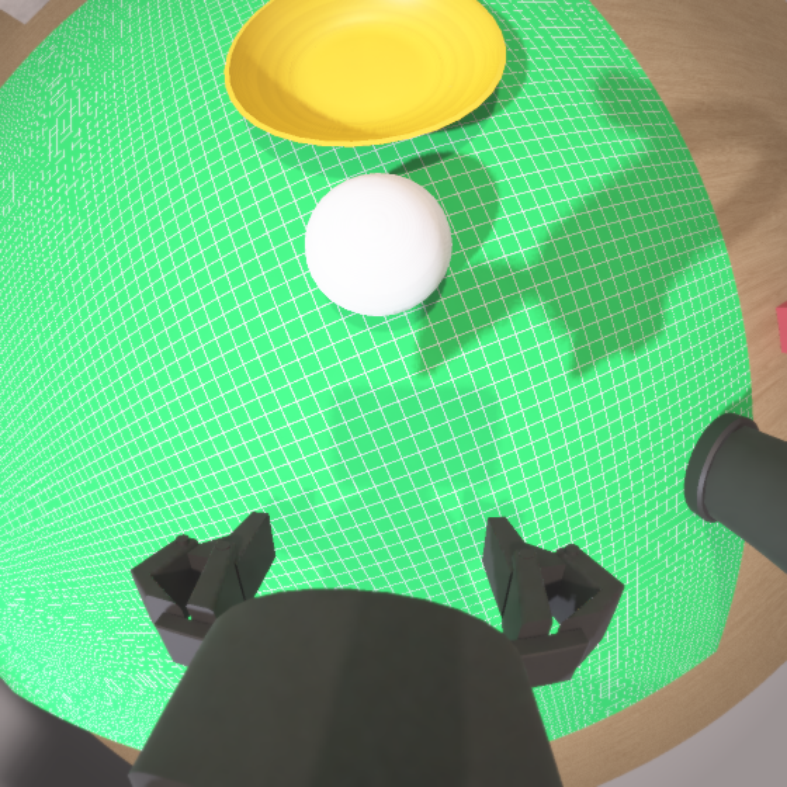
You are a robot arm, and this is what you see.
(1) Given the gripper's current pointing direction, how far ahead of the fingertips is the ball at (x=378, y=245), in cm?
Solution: Around 2.2 centimeters forward.
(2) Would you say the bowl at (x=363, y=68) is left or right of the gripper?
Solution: Left, I think.
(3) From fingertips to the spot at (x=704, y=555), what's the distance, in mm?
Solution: My estimate: 333 millimeters.
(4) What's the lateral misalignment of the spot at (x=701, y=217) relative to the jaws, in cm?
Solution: Maybe 23.2 centimeters to the right.
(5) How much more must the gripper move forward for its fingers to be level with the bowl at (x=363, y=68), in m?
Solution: The bowl at (x=363, y=68) is 0.084 meters ahead.
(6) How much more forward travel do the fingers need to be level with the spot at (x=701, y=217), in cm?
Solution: Something like 8.9 centimeters.
